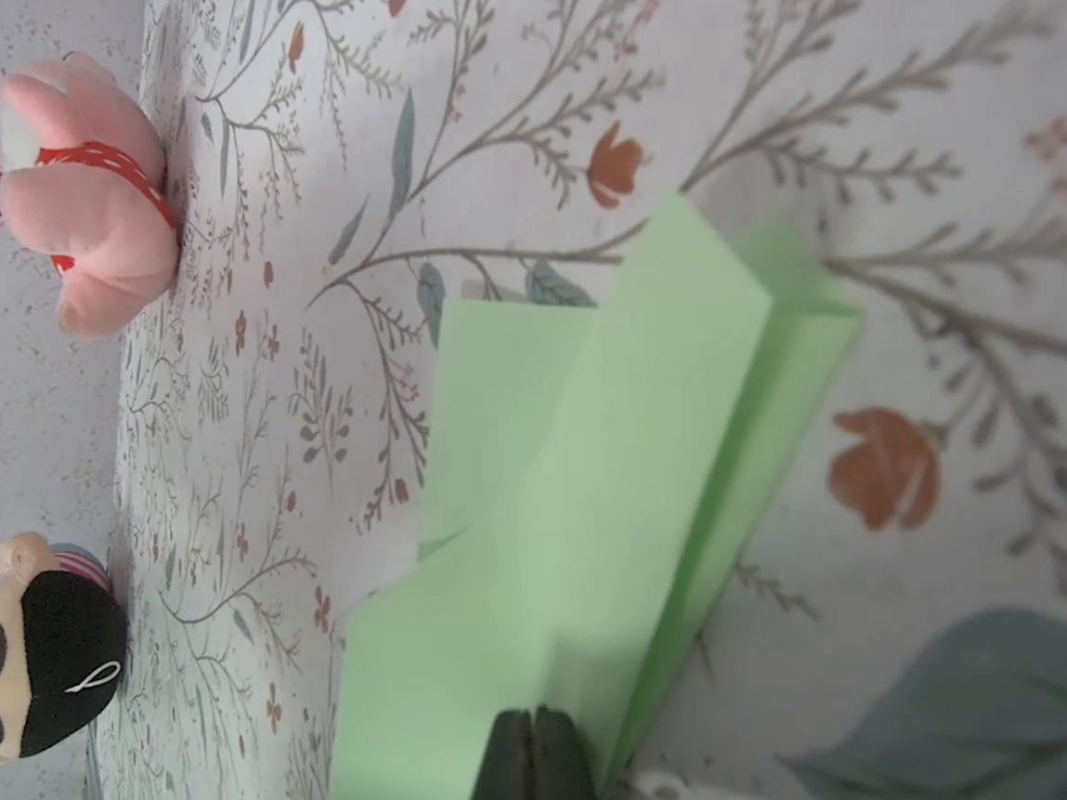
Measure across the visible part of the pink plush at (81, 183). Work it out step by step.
Physical size ≈ 15.2 cm
Edge pixels: (52, 62), (118, 330)
Apparent size = √((118 − 52)² + (330 − 62)²) = 276 px
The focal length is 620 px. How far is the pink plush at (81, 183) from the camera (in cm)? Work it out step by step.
Distance = focal length × physical size ÷ apparent size = 620 × 15.2 ÷ 276 = 34.1 cm
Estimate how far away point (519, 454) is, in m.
0.107
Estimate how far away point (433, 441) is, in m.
0.129
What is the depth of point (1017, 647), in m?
0.055
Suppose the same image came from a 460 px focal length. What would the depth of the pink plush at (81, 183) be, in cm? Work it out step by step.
Distance = focal length × physical size ÷ apparent size = 460 × 15.2 ÷ 276 = 25.3 cm
